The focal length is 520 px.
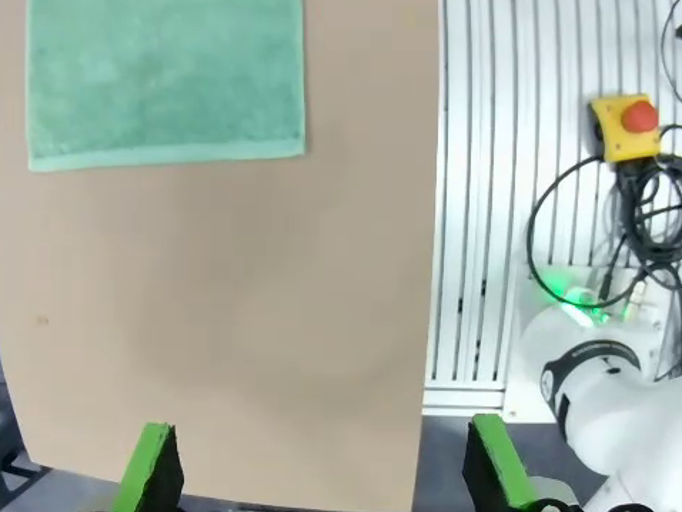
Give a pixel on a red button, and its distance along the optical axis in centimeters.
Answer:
(644, 116), 51.2 centimeters

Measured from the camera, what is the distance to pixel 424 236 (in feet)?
1.759

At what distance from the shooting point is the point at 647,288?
2.052 ft

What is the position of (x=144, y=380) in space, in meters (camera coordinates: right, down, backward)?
(-0.251, 0.157, -0.616)

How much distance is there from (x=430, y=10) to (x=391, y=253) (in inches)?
10.09

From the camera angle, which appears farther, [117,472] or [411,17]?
[117,472]

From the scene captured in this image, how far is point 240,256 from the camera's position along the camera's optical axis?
56.1cm

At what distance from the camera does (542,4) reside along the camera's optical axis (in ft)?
1.928

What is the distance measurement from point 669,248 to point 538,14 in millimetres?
358

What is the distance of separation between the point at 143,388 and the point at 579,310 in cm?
57.6

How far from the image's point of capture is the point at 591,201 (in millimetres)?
645

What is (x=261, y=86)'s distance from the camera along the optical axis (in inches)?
20.20

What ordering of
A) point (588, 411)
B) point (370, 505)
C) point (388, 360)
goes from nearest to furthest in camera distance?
point (588, 411) < point (388, 360) < point (370, 505)

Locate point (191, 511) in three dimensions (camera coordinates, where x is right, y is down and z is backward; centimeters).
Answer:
(-57.3, 98.1, -177.1)

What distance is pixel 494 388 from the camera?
2.383ft

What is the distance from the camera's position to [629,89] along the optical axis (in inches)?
23.73

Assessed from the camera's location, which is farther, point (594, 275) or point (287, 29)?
point (594, 275)

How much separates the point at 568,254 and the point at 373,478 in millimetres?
396
